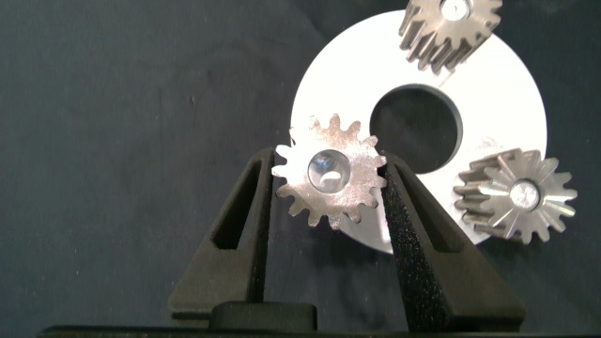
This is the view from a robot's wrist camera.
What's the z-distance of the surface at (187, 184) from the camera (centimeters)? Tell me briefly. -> Roughly 18.1cm.
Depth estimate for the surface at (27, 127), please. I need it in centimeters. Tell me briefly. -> The camera is 19.0cm from the surface at (27, 127).
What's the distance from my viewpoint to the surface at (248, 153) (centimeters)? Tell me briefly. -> It's 18.1cm away.
